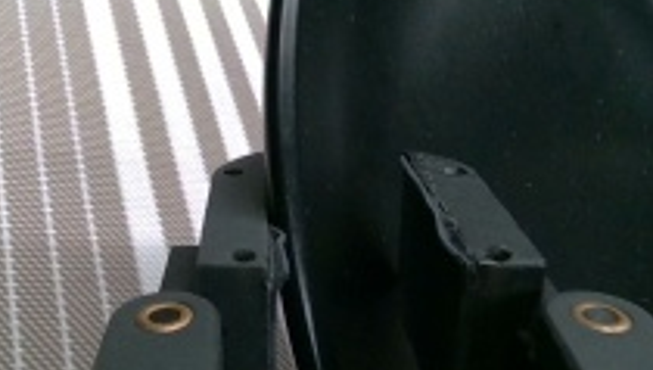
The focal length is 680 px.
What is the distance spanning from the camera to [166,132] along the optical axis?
0.800 ft

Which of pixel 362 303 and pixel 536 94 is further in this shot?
pixel 536 94

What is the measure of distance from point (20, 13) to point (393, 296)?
0.633ft

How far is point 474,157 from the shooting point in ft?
0.539

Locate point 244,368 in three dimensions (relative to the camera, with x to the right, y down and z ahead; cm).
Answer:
(-0.9, 2.1, 7.6)

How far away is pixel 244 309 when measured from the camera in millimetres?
76

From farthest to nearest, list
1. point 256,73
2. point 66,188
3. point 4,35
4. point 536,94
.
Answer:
point 256,73
point 4,35
point 66,188
point 536,94

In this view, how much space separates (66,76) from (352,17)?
138mm

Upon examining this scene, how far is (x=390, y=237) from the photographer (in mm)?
124

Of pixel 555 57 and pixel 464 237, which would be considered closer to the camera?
pixel 464 237

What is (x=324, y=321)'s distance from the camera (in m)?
0.087

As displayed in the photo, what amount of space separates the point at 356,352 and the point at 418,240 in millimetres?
19

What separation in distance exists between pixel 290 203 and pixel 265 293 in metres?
0.017

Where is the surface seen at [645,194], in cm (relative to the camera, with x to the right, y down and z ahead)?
(8.9, 0.3, 19.6)

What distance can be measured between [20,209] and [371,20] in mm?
119

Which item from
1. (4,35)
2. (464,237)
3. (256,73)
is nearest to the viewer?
(464,237)

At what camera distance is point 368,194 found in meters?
0.123

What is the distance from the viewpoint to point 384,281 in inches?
4.51

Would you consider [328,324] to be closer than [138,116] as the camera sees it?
Yes

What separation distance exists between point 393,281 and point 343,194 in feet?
0.057

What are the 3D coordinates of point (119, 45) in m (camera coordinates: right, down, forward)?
(-0.081, -0.055, 0.258)

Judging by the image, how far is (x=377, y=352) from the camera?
0.101 metres

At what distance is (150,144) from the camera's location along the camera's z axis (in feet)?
0.777
